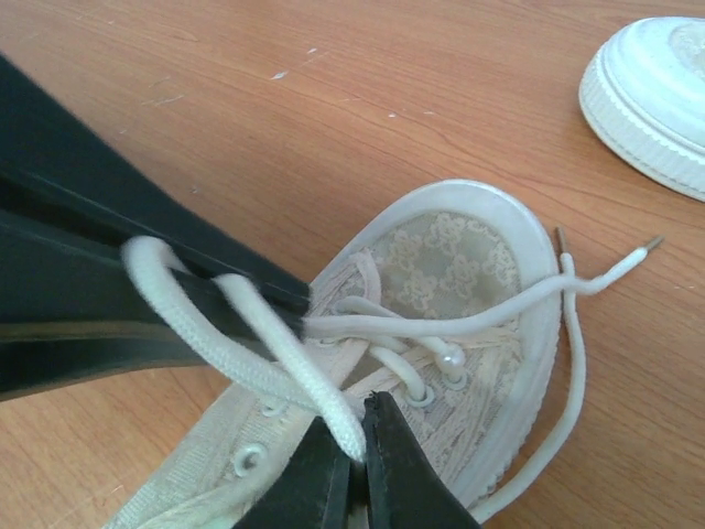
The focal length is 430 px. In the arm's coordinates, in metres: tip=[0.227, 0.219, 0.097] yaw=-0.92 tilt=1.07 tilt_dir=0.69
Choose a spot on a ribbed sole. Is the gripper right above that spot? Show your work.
Ribbed sole: pixel (669, 159)
Where the gripper would land: (357, 416)
Gap right in the picture ≈ 0.154 m
Gap up in the picture ≈ 0.144 m
Picture right, in the arm's axes = (cos(yaw), sin(yaw)) = (cos(-0.92), sin(-0.92)) = (0.606, -0.796)
Picture up, in the arm's axes = (-sin(yaw), cos(yaw)) = (0.796, 0.606)
Move = gap right × picture right + gap up × picture up = 0.154 × (0.606, -0.796) + 0.144 × (0.796, 0.606) = (0.208, -0.035) m
Target = tip + move = (0.227, 0.219) + (0.208, -0.035) = (0.435, 0.184) m
Distance to move = √(0.208² + (-0.035)²) = 0.211 m
Lined up (within 0.02 m)? 0.211 ≥ 0.02, so no
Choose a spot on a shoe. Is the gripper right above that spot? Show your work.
Shoe: pixel (642, 87)
Where the gripper would land: (357, 416)
Gap right in the picture ≈ 0.141 m
Gap up in the picture ≈ 0.173 m
Picture right, in the arm's axes = (cos(yaw), sin(yaw)) = (cos(-0.92), sin(-0.92)) = (0.606, -0.796)
Picture up, in the arm's axes = (-sin(yaw), cos(yaw)) = (0.796, 0.606)
Move = gap right × picture right + gap up × picture up = 0.141 × (0.606, -0.796) + 0.173 × (0.796, 0.606) = (0.223, -0.007) m
Target = tip + move = (0.227, 0.219) + (0.223, -0.007) = (0.450, 0.212) m
Distance to move = √(0.223² + (-0.007)²) = 0.223 m
Lined up (within 0.02 m)? 0.223 ≥ 0.02, so no
